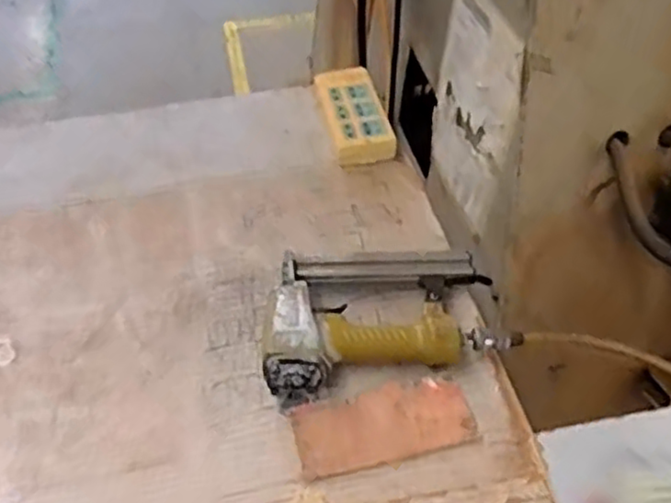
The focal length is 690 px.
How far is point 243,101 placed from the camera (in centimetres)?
102.6

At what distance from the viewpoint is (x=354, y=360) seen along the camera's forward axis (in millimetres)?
697

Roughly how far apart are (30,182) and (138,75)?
1.254 meters

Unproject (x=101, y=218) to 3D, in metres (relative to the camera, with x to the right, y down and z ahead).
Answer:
(-0.292, -0.041, 0.844)

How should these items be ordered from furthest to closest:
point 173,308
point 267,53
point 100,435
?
1. point 267,53
2. point 173,308
3. point 100,435

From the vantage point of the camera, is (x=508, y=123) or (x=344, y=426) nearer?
(x=344, y=426)

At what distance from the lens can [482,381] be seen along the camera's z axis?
708 millimetres

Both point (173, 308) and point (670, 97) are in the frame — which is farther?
point (670, 97)

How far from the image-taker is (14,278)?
2.549 ft

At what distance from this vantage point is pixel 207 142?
94.9 cm

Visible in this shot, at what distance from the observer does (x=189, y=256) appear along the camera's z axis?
0.815m

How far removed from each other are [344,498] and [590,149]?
54.2 centimetres

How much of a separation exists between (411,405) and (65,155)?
552mm

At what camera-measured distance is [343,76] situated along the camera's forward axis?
0.985m

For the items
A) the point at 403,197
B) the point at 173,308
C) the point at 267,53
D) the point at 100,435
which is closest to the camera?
the point at 100,435

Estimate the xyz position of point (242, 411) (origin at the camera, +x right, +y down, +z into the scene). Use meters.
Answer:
(-0.094, 0.160, 0.678)

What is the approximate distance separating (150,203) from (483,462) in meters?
0.501

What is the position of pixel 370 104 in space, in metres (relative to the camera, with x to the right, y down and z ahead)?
(0.047, -0.200, 0.958)

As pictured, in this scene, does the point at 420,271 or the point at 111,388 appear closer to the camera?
the point at 111,388

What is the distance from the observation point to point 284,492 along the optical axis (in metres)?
0.619

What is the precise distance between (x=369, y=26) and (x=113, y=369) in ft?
2.910

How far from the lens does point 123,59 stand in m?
2.144

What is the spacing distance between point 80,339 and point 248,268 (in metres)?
0.203
